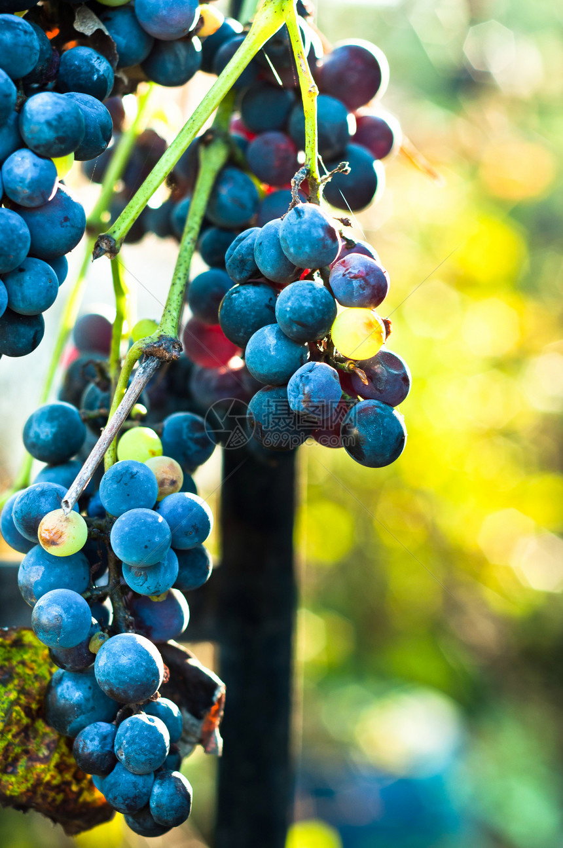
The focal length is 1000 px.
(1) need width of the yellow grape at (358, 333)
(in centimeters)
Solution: 1.1 cm
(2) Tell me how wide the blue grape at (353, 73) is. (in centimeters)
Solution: 1.6 cm
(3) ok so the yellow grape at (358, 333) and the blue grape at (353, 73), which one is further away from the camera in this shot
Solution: the blue grape
